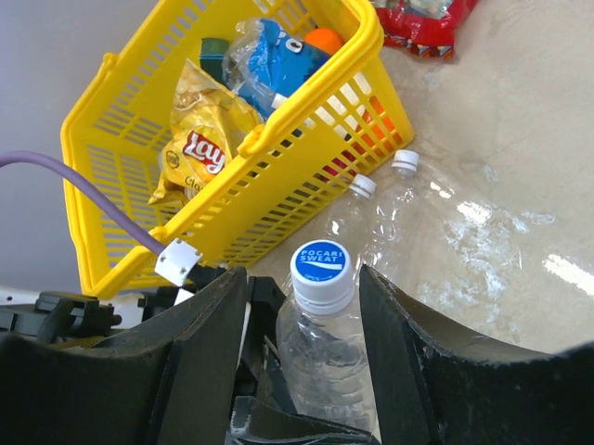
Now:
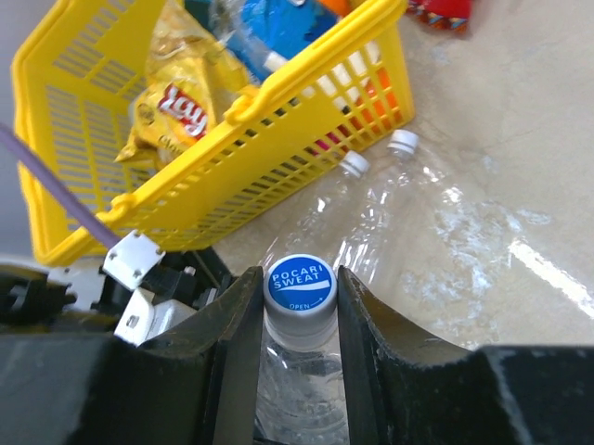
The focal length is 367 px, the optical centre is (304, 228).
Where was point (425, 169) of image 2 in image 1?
[431, 184]
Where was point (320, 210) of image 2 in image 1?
[335, 232]
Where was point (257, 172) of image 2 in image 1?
[273, 201]
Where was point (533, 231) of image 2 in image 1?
[539, 231]
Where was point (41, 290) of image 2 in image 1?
[94, 310]
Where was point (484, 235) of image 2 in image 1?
[493, 240]
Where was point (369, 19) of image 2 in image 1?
[352, 55]
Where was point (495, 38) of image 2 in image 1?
[480, 59]
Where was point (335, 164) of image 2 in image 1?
[346, 188]
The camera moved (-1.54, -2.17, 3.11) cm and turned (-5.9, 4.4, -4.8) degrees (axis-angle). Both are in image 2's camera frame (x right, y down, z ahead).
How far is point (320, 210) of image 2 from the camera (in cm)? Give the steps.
In image 1: (335, 232)
Lens distortion: small
Without the rotation = (335, 232) rotated by (5.9, -4.4, 4.8) degrees = (308, 196)
Disparity in y = 196 - 210 = -14 px
Pixels from centre = 196 - 228 = -32 px
Depth = (focal length · move down - pixels from centre · move ahead) / disparity = (367 · (-2.17) - (-32) · 3.11) / (-14) = (-796.39 - (-99.52)) / (-14) = -696.87 / (-14) = 49.8 cm
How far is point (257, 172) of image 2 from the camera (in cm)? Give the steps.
In image 1: (273, 201)
Lens distortion: small
Without the rotation = (273, 201) rotated by (5.9, -4.4, 4.8) degrees = (248, 158)
Disparity in y = 158 - 172 = -14 px
Pixels from centre = 158 - 228 = -70 px
Depth = (focal length · move down - pixels from centre · move ahead) / disparity = (367 · (-2.17) - (-70) · 3.11) / (-14) = (-796.39 - (-217.7)) / (-14) = -578.69 / (-14) = 41.3 cm
